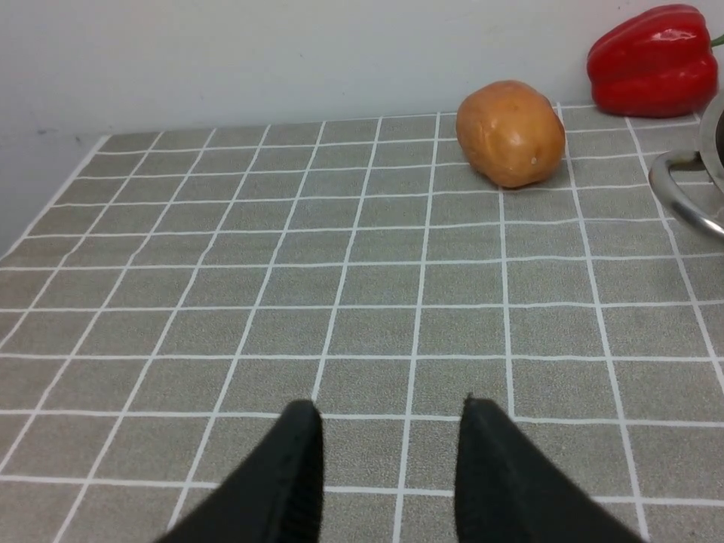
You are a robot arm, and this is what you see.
Check if pixel (x=178, y=237) is closer to camera than pixel (x=221, y=513). Answer: no
Would you say pixel (x=176, y=106) is behind pixel (x=38, y=483), depth-wise, from the camera's view? Answer: yes
What's nearer the camera in this picture, pixel (x=211, y=181) or pixel (x=224, y=273)? Answer: pixel (x=224, y=273)
